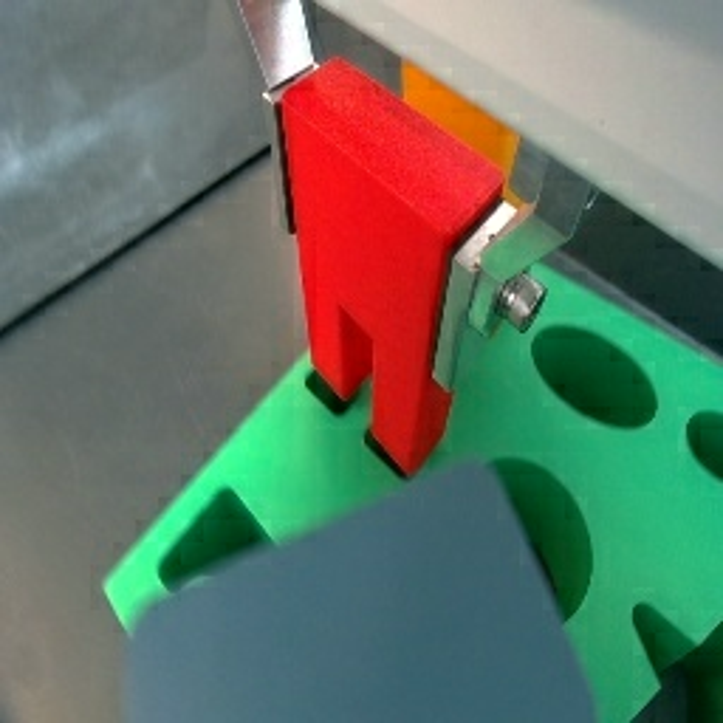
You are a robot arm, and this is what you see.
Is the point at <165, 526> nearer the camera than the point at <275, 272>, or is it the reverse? the point at <165, 526>
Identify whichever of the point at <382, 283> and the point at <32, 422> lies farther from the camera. the point at <32, 422>
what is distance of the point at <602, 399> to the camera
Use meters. 0.227 m
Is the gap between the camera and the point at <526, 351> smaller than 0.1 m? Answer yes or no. no
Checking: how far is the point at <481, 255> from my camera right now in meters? 0.100 m
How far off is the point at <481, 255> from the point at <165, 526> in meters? 0.158 m
